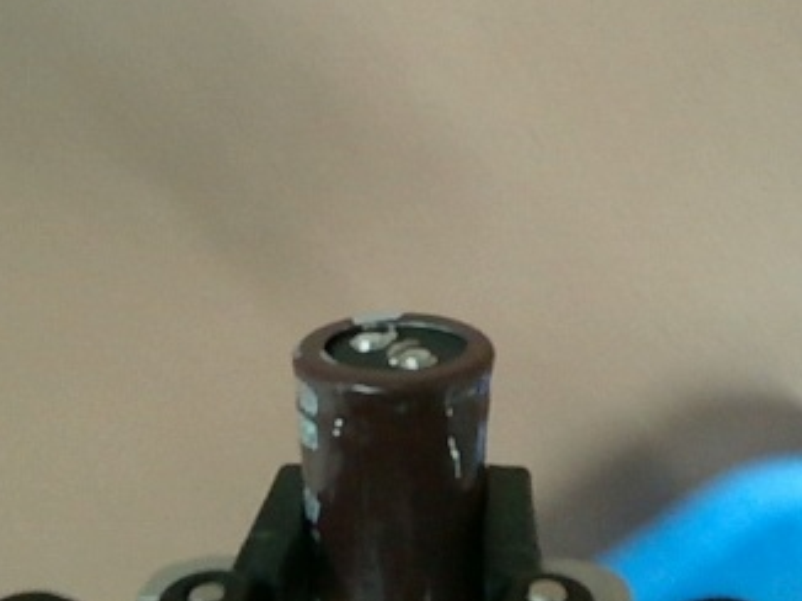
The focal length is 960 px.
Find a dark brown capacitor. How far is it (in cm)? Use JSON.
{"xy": [394, 387], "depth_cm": 12.7}
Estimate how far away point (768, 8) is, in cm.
26.5
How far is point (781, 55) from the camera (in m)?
0.266
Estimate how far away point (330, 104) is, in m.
0.282
